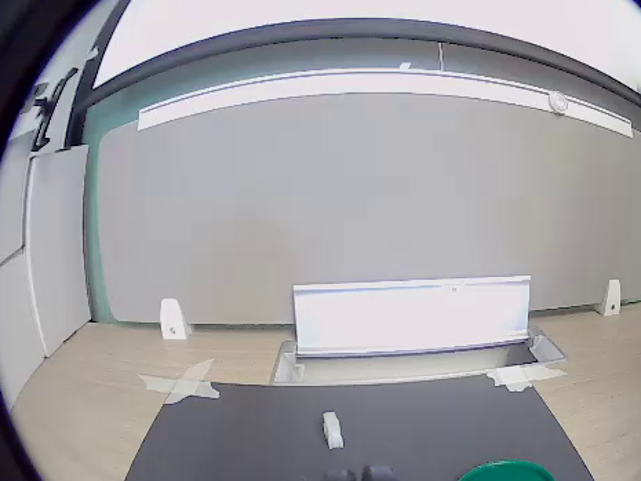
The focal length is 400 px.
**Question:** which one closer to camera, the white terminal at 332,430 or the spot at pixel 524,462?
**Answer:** spot at pixel 524,462

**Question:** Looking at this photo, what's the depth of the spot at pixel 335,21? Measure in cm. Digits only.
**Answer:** 44.1

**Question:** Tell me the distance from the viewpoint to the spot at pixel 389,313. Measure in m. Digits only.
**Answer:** 0.475

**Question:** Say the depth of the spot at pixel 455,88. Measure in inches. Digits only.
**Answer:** 17.1

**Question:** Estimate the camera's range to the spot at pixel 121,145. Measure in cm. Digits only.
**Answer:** 46.8

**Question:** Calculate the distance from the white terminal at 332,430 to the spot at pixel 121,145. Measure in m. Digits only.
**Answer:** 0.478

